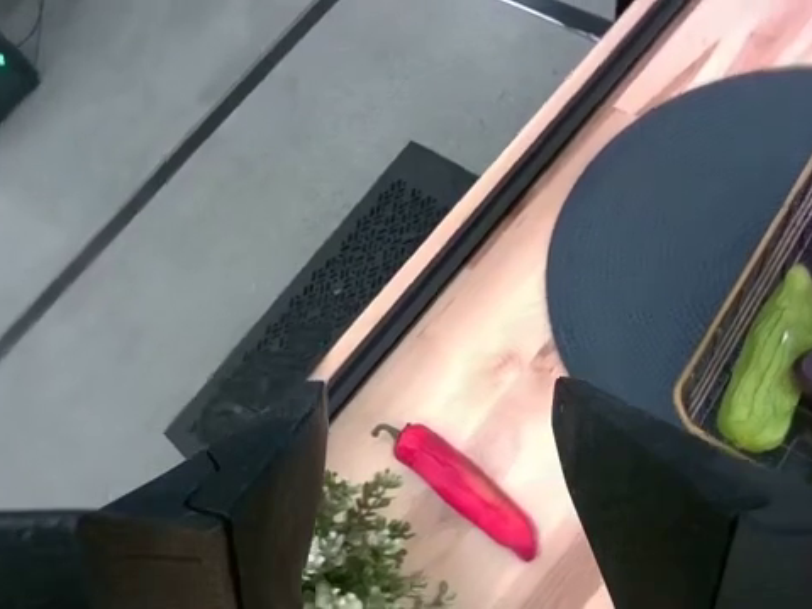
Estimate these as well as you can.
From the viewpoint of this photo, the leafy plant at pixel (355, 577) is 27.9 centimeters away.
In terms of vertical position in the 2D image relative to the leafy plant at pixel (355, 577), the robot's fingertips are further up.
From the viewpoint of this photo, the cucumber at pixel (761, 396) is 34.5 centimeters away.
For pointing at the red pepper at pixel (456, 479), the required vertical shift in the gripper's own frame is down.
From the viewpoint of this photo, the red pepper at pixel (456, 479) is 38.8 centimeters away.
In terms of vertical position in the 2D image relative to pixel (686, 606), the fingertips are further up.
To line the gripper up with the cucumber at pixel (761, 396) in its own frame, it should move 22.6 centimeters to the right and 11.4 centimeters down.
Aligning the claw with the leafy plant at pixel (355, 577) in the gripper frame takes 2.8 centimeters to the left and 16.8 centimeters down.
